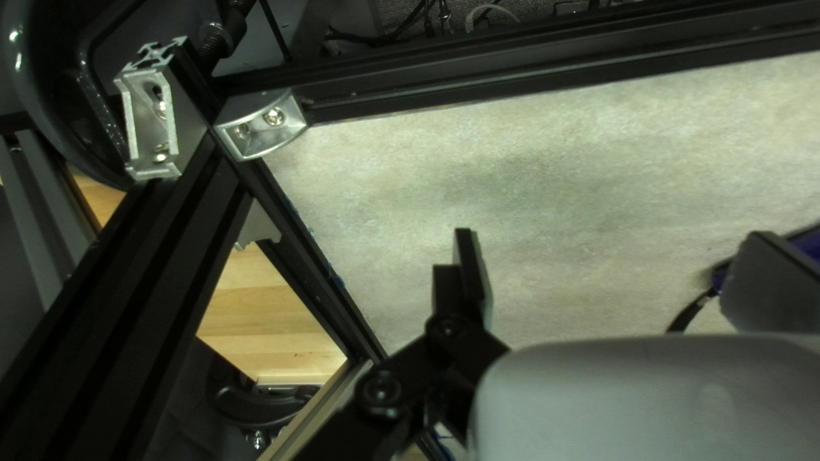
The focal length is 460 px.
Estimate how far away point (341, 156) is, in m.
0.214
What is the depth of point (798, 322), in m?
0.121
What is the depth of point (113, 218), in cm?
15.6
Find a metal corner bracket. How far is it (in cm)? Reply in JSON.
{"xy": [260, 122], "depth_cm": 19.3}
